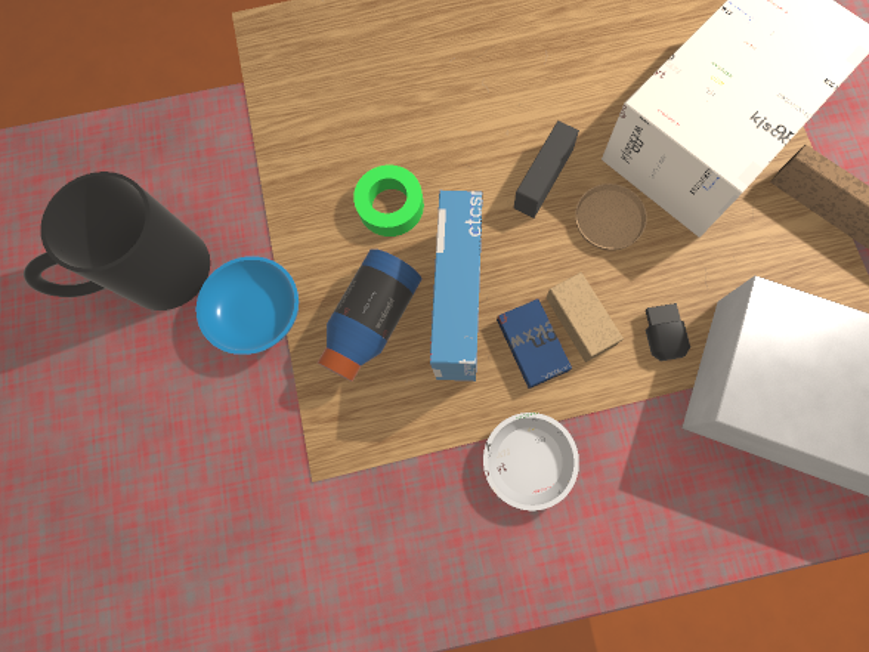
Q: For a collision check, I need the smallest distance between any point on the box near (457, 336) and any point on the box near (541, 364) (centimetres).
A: 1.5 cm.
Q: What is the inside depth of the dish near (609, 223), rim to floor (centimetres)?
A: 0.7 cm.
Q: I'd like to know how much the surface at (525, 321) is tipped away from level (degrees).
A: 0°.
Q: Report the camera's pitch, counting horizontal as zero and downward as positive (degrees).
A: 75°.
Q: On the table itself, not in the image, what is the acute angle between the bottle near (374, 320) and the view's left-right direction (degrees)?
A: 62°.
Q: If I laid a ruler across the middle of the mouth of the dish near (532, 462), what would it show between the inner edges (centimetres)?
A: 6.3 cm.
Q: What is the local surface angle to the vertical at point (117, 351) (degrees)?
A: 90°.
